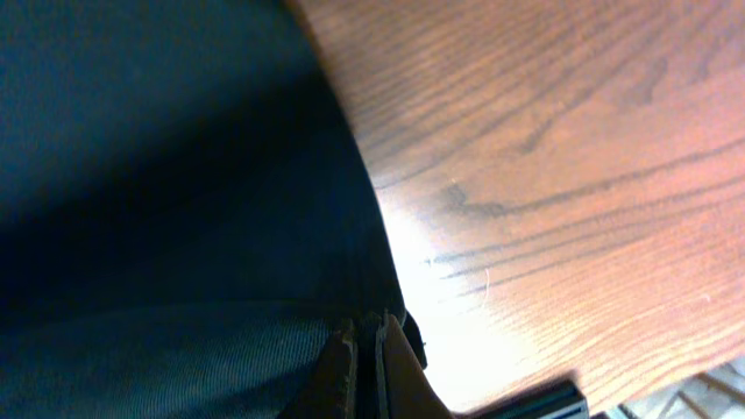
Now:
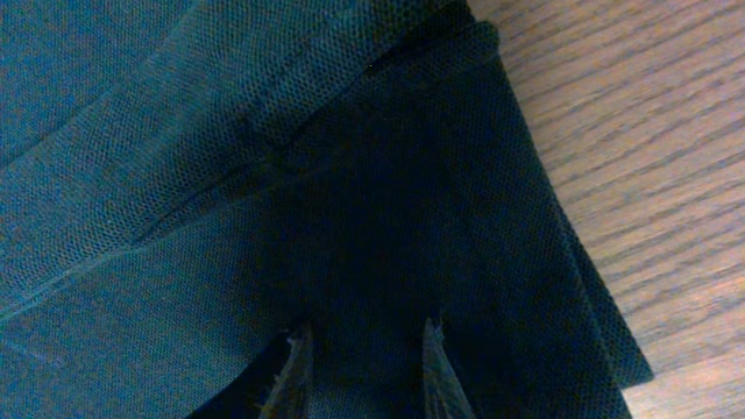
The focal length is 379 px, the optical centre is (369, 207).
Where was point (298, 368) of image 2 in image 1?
on the gripper
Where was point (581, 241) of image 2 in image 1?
[356, 89]
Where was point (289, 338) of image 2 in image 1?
on the gripper
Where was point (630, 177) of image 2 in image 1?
[377, 57]
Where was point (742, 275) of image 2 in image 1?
[425, 104]
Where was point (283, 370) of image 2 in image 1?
on the gripper
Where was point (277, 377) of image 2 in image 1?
on the gripper
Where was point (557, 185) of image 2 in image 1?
[343, 60]
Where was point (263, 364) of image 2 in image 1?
on the gripper
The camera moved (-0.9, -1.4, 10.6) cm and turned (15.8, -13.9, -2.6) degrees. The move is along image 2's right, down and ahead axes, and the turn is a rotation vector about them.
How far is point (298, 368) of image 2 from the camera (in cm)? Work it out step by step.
In image 1: it moves with the camera, so can't triangulate
Depth by eye ≈ 8.5 cm
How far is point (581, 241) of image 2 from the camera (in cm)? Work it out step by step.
In image 1: (356, 89)
Lens distortion: small
Corrected for the turn = (356, 89) rotated by (-15.8, 13.9, 2.6) degrees = (451, 198)
Shift in x = 451 - 581 = -130 px
Pixels from centre = 451 - 369 = 82 px
Depth = (focal length * move right - pixels from centre * move ahead) / shift = (379 * (-0.9) - 82 * 10.6) / (-130) = (-341.1 - 869.2) / (-130) = -1210.3 / (-130) = 9.3 cm
